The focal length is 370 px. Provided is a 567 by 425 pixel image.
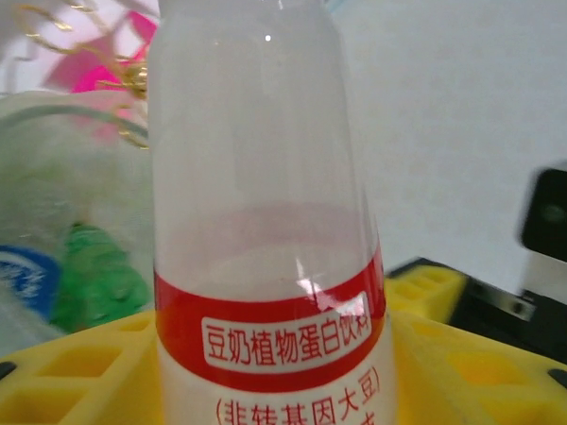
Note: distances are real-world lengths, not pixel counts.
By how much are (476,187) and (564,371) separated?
24.41 inches

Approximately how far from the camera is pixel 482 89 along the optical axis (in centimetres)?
60.5

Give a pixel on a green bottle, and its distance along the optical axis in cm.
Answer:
(94, 276), 31.8 cm

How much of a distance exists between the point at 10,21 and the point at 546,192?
21.00 inches

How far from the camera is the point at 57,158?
12.77 inches

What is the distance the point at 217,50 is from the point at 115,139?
33.3 centimetres

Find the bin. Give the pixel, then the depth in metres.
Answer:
(23, 177), 0.299 metres

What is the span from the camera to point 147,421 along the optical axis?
0.242 feet

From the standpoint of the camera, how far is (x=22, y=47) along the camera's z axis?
0.443m

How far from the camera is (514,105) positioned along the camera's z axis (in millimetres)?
587

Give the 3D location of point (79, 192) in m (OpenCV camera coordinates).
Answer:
(-0.212, -0.021, 0.379)

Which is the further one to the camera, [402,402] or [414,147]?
[414,147]

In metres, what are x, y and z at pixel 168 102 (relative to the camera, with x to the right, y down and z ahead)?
(-0.020, -0.019, 0.064)

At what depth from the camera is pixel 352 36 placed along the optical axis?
69.5 cm

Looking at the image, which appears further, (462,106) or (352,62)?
(352,62)

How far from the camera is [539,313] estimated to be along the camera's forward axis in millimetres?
174

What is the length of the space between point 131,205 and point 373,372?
0.399 m

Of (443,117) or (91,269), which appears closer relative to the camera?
(91,269)

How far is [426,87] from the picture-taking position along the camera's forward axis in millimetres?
644
